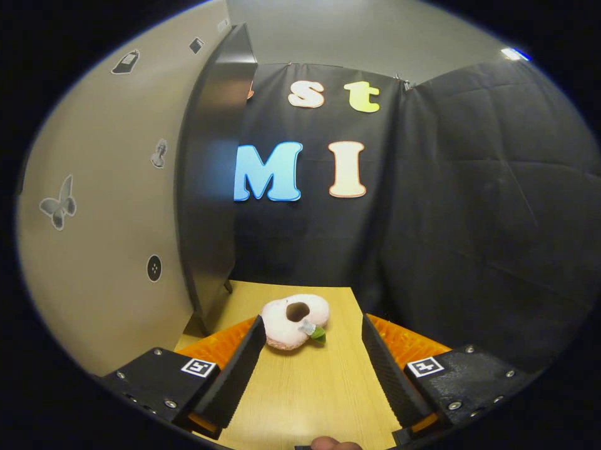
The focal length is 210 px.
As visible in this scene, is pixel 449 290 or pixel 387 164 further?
pixel 387 164

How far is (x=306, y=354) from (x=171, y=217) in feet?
1.434

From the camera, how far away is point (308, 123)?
2.781ft

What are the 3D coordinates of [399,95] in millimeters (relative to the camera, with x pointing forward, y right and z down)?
(836, 554, -868)

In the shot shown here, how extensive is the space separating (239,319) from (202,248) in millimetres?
272

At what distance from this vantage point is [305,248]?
0.821 m

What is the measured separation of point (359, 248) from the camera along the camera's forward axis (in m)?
0.817

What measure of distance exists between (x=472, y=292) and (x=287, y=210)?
793 millimetres

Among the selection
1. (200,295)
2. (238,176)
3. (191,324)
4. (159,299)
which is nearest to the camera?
(159,299)

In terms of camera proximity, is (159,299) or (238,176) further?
(238,176)

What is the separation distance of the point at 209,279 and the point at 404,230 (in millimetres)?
743

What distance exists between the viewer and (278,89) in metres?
0.847

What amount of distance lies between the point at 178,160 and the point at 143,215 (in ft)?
0.422

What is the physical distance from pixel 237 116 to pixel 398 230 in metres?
0.779

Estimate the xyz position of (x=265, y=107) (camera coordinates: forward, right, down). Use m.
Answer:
(0.839, -0.185, -0.671)

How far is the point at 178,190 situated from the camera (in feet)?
0.955

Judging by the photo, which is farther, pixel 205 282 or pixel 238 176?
pixel 238 176

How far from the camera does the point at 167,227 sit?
272 millimetres

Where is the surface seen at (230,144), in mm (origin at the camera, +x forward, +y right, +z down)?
(498, -198, -257)

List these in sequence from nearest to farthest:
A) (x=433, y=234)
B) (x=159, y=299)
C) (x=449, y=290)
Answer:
1. (x=159, y=299)
2. (x=449, y=290)
3. (x=433, y=234)

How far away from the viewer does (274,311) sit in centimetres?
42.8

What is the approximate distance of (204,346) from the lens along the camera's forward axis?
0.292 feet

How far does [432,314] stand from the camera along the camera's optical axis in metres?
0.574
